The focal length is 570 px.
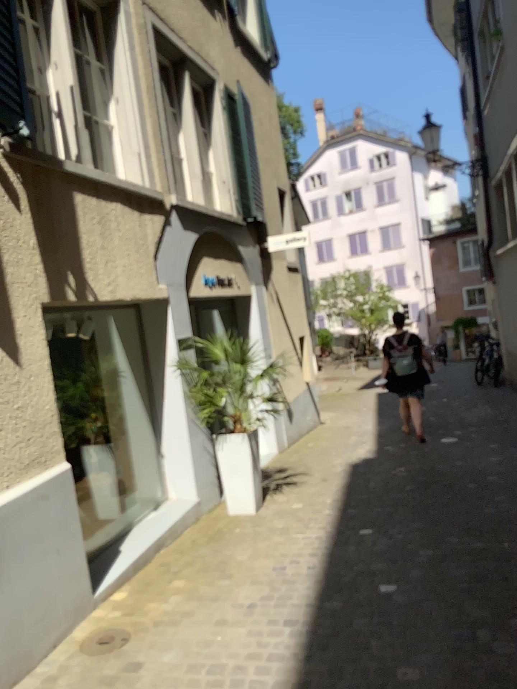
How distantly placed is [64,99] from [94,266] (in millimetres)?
1269

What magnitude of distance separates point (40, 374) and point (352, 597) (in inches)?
82.8

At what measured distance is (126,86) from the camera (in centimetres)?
468

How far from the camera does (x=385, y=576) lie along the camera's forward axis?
11.0 feet

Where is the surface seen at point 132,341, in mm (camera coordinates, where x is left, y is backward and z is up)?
(1101, -4914, 6)

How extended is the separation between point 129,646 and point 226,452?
2073 millimetres

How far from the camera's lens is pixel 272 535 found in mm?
4184

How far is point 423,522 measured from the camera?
13.6 feet

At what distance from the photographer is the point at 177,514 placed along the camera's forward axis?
4684 mm

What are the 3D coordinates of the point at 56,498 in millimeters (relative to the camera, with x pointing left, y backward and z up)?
(1121, -3146, -859)

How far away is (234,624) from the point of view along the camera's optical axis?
294 centimetres

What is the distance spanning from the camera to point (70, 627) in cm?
310

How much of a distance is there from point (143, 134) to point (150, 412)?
236cm

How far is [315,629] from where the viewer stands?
2807 mm

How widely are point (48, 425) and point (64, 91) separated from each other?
7.97 feet

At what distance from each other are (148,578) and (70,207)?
2.43 metres

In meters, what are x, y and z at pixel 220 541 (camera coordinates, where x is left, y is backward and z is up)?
(0.28, -4.19, -1.46)

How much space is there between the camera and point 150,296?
4.50 m
